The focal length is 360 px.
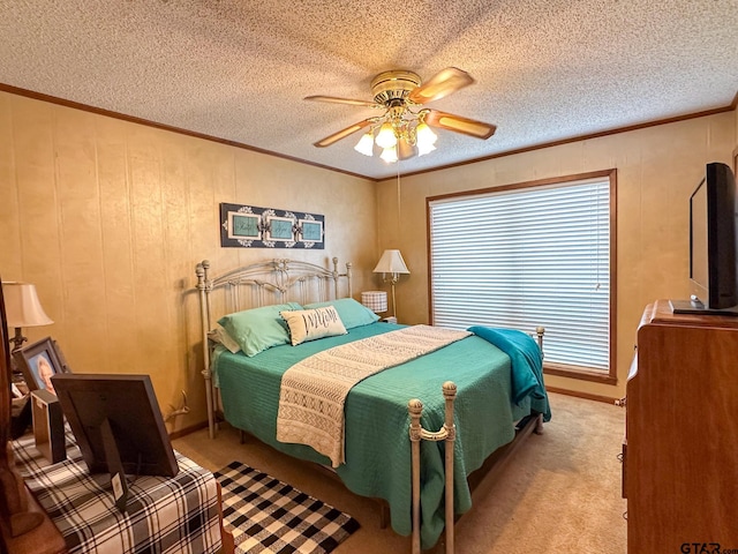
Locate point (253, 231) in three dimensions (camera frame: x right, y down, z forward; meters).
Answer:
(-1.12, -0.44, 3.49)

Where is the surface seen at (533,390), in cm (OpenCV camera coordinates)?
(111, 77, 245)

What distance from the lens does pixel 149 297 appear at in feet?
9.25

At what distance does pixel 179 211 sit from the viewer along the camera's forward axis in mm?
2982

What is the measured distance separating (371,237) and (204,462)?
10.5ft

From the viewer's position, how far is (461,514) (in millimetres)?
1757

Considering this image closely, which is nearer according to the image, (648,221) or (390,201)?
(648,221)

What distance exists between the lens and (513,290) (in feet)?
12.9

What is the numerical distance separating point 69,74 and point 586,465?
4.03 m

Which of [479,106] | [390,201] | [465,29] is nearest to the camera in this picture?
[465,29]

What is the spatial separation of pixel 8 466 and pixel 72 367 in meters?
2.19

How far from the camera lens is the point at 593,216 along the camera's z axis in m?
3.39

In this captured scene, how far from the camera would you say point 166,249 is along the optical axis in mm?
2908

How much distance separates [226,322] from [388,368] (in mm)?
1465

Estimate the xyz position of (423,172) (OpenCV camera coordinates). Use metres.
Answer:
(0.68, -1.30, 4.50)

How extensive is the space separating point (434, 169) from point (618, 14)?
9.04 ft

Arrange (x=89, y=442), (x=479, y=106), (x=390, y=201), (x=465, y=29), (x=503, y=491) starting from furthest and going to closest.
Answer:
(x=390, y=201), (x=479, y=106), (x=503, y=491), (x=465, y=29), (x=89, y=442)

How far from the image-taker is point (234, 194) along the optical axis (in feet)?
11.0

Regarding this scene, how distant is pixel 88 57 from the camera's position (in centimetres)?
192

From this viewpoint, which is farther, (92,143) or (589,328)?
(589,328)

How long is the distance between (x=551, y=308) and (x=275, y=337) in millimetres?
2734

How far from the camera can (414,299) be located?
15.5 ft

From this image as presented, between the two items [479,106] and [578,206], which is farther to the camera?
[578,206]
